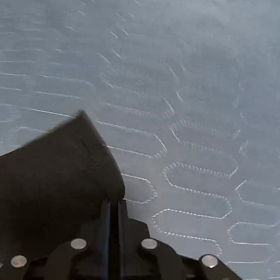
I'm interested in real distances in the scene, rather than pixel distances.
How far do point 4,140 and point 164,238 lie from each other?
185 mm

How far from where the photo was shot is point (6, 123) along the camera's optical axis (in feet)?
0.561

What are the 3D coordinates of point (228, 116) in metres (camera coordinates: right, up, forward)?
(0.102, 0.029, 0.207)

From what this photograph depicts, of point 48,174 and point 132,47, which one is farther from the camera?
point 132,47

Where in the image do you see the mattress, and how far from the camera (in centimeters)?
(178, 77), 21.3 centimeters

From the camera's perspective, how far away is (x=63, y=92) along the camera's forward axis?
19.0 cm

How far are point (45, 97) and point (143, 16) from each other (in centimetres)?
18.3

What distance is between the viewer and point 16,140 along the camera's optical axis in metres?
0.167

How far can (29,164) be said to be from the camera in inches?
5.33

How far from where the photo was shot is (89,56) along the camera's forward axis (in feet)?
0.684

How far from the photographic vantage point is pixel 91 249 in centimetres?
7.2

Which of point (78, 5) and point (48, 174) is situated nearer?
point (48, 174)

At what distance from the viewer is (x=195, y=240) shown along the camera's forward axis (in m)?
0.159

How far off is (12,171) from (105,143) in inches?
3.44

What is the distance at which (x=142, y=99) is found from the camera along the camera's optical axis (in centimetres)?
19.7

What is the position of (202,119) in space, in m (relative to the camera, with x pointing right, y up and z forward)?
(0.067, 0.022, 0.199)

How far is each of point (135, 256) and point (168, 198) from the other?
0.100m

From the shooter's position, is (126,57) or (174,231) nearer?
(174,231)
